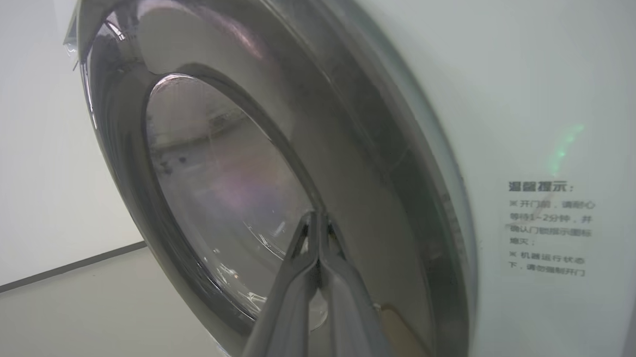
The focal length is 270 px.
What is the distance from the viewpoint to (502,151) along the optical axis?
0.368 feet

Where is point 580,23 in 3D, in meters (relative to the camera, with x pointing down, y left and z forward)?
(-0.048, -0.081, 0.084)

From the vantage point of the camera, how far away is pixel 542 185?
107mm

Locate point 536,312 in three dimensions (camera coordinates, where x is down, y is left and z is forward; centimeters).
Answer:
(6.6, -10.7, 12.6)

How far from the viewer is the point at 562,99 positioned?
0.307 ft

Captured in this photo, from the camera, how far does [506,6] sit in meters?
0.093

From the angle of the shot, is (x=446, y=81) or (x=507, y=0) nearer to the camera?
(x=507, y=0)

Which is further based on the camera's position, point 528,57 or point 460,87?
point 460,87

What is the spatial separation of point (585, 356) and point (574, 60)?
13.4cm

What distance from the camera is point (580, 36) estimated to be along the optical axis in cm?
8.5

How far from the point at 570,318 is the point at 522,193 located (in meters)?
0.066

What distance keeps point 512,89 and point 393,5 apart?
6.0cm

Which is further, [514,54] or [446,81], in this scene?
[446,81]

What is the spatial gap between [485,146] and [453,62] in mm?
38

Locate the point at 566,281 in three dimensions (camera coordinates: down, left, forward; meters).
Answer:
(0.045, -0.108, 0.113)

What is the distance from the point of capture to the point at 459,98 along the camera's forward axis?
0.118 meters

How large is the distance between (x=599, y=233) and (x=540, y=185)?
0.091ft

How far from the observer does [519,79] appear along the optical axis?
3.90 inches

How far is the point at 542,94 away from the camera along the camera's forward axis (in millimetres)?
97

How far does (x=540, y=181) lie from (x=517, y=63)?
0.046m

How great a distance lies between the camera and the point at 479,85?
4.27 inches
